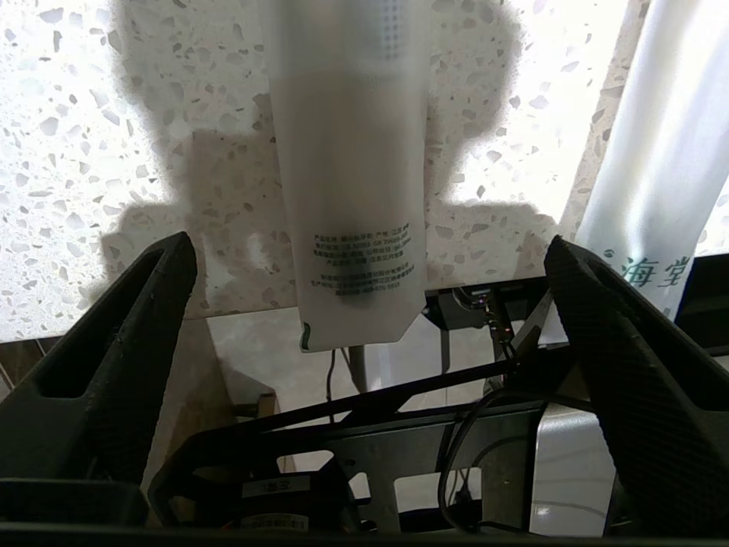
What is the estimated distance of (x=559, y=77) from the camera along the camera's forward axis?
0.12m

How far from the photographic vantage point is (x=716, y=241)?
0.504 ft

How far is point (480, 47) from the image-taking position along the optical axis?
0.12 m

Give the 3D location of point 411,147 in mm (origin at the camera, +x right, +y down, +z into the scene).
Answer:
(11, -30, 117)

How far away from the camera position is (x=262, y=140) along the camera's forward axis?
123 mm

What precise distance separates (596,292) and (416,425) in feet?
0.63

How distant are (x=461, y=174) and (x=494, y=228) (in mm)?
20

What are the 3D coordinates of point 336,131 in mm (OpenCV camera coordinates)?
(-6, -32, 110)

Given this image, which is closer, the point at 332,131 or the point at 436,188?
the point at 332,131

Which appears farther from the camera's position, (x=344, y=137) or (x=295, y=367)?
(x=295, y=367)

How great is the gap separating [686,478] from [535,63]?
9.2 cm

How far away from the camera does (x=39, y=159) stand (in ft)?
0.39

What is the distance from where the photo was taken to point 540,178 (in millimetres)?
135

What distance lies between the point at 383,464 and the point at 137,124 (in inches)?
9.46

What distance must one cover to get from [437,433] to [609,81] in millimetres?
212

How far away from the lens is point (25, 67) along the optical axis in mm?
108

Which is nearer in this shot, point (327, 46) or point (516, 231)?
point (327, 46)

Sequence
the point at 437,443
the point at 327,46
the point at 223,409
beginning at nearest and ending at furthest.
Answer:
1. the point at 327,46
2. the point at 437,443
3. the point at 223,409

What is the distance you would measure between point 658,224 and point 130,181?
13.4 cm

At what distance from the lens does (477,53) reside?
0.385 ft

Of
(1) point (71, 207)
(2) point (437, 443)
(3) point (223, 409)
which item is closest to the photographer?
(1) point (71, 207)

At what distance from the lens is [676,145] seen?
4.69 inches

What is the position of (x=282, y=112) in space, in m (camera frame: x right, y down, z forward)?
(-0.019, -0.037, 0.112)
